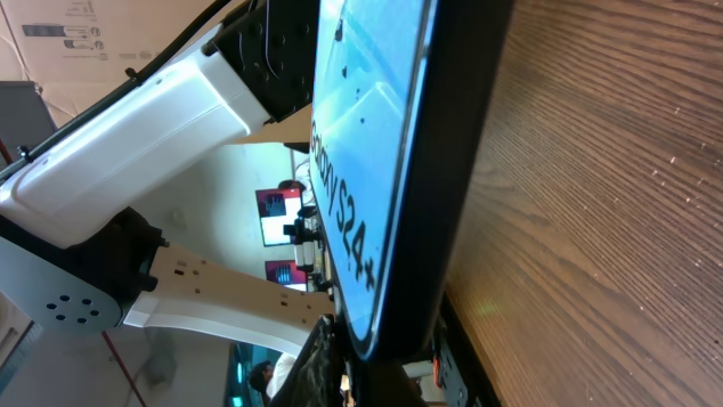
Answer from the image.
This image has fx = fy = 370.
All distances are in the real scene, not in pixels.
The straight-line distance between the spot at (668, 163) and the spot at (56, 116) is 97 centimeters.
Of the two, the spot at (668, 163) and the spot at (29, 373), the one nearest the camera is the spot at (668, 163).
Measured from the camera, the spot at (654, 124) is 18 centimeters away.
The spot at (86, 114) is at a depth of 24 centimeters.
